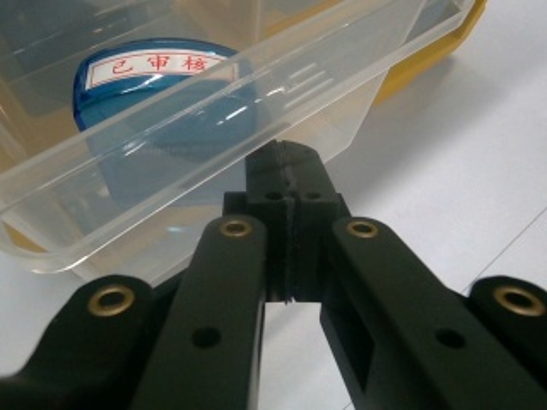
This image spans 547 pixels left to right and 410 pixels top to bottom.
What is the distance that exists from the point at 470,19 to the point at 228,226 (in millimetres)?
358

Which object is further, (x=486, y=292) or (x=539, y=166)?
(x=539, y=166)

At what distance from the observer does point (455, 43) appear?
0.353 metres

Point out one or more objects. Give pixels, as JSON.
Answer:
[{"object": "clear drawer", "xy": [103, 180]}]

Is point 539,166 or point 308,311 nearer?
point 308,311

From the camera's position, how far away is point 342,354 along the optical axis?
0.269 ft

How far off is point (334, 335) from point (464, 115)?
318mm

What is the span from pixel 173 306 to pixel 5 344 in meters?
0.222

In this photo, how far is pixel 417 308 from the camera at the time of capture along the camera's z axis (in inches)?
2.44

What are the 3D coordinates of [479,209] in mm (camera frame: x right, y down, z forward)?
(158, 3, 293)

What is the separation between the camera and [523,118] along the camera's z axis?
34.6 cm

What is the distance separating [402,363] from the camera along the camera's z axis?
5.6 cm

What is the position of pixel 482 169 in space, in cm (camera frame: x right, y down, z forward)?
(17.1, -2.9, 31.3)

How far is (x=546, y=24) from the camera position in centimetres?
42.1

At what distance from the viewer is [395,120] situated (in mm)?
329

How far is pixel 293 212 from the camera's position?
0.095 meters

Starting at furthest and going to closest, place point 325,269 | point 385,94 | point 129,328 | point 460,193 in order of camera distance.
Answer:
point 385,94
point 460,193
point 325,269
point 129,328

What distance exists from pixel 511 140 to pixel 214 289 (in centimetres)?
35.0
